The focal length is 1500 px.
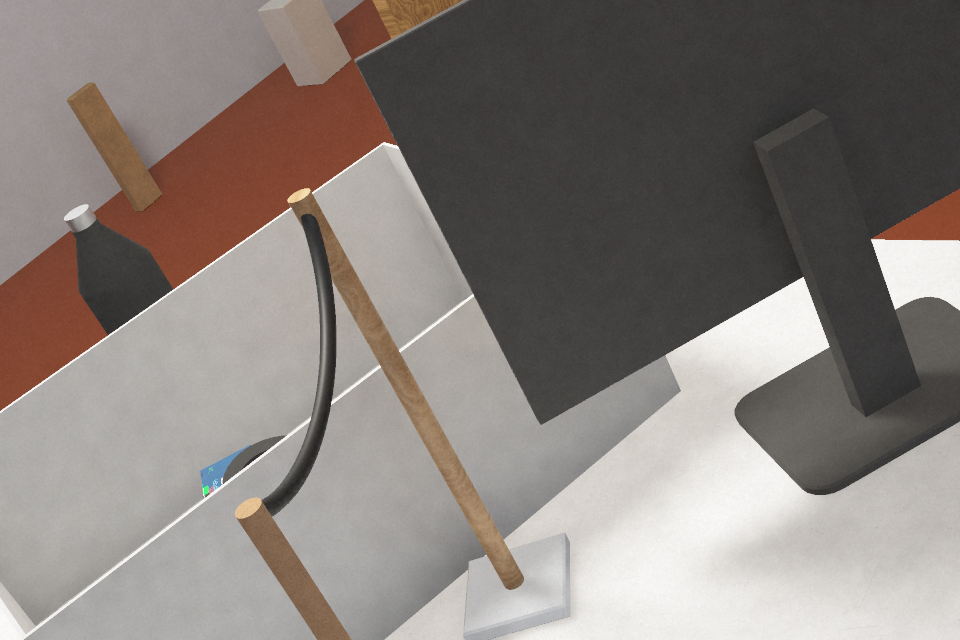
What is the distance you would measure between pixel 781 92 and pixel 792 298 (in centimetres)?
36.6

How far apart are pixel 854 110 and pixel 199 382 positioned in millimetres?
763

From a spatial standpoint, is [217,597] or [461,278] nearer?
[217,597]

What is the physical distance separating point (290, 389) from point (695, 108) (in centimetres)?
68.2

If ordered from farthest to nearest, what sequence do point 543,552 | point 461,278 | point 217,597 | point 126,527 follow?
1. point 461,278
2. point 126,527
3. point 543,552
4. point 217,597

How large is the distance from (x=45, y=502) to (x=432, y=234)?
51.0cm

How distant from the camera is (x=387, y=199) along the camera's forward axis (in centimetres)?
166.9

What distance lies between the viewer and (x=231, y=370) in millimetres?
1616

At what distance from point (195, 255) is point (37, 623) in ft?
7.85

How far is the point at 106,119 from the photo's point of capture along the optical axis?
4.22 m

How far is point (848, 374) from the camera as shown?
125.3 centimetres

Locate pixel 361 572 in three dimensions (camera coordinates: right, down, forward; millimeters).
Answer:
(-102, 217, 1285)

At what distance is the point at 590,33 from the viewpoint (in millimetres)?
1093

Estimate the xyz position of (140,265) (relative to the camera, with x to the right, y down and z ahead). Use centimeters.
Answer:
(-36.6, -5.9, 161.7)

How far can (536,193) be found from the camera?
1.13m

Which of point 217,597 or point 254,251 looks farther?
point 254,251

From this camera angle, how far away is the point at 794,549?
1193 millimetres

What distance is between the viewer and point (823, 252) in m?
1.19

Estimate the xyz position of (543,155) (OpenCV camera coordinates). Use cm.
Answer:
(4.7, -12.3, 112.0)

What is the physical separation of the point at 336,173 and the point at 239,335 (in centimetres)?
237.4

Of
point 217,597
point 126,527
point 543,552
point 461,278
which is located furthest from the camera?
point 461,278

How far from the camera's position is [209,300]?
62.33 inches

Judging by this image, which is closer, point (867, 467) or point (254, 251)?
point (867, 467)
